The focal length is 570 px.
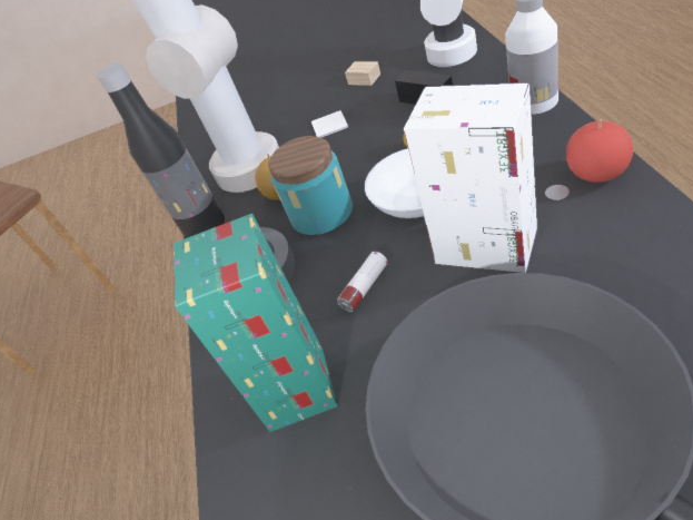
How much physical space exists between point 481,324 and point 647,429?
6.25 inches

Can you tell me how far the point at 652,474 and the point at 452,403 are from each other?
0.156 meters

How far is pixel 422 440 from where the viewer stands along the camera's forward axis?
0.474m

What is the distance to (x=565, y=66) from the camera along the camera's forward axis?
2325 millimetres

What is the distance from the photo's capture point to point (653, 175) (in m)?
0.614

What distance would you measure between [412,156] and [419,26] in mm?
598

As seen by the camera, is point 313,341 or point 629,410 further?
point 313,341

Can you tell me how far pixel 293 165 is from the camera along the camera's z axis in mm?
642

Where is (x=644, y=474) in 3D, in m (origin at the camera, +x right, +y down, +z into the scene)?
(0.212, 0.153, 0.406)

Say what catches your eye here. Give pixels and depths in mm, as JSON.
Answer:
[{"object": "block", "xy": [363, 72], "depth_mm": 901}, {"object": "jar", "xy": [310, 185], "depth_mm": 639}, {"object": "bottle", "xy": [162, 157], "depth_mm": 664}]

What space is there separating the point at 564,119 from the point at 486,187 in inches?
11.23

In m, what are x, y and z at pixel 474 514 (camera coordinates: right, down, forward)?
(0.095, 0.189, 0.423)

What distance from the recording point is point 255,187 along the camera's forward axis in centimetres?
79.5

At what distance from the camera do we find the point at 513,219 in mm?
523

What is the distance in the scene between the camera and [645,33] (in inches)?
91.70

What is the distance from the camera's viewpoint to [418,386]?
509mm

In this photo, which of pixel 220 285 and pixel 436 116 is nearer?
pixel 220 285

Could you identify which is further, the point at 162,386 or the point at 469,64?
the point at 162,386
